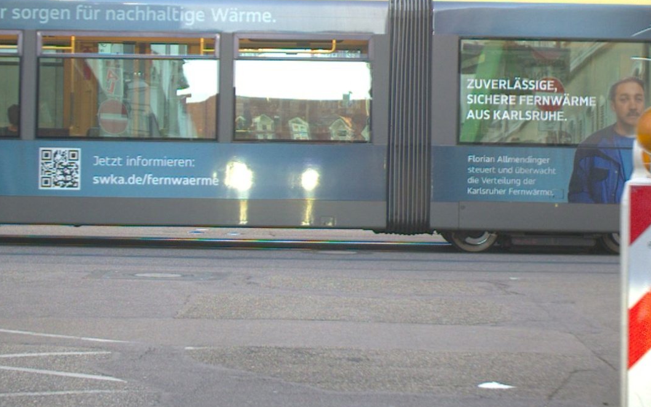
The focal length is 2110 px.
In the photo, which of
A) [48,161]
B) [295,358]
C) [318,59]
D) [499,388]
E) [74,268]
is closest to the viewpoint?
[499,388]

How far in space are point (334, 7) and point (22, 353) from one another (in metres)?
11.3

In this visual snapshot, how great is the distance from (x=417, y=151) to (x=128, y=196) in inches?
134

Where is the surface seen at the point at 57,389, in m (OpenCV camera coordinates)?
(-1.53, 1.05, 12.03)

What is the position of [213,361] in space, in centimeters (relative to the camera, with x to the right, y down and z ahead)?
(-73, 101, 1361)

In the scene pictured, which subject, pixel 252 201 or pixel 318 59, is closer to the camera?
pixel 252 201

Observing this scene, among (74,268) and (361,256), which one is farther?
(361,256)

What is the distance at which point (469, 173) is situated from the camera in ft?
80.4

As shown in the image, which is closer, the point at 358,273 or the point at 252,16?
the point at 358,273

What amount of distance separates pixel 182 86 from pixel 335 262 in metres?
4.46

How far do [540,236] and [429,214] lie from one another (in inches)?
51.6

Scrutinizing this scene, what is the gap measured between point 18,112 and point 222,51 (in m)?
3.41

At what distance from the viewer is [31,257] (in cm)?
2377

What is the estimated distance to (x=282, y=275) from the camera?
21.5 m

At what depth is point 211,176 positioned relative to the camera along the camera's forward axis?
80.2 ft

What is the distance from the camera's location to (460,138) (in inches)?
965

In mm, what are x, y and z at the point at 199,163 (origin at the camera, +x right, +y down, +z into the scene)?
(-1463, -466, 24446)

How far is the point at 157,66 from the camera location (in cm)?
2440

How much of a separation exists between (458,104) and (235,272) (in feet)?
12.2

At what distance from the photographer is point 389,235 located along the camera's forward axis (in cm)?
2447

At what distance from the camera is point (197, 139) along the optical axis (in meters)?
24.5

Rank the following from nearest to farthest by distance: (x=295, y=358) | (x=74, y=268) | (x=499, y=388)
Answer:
(x=499, y=388) → (x=295, y=358) → (x=74, y=268)

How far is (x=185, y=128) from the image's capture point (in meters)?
24.4
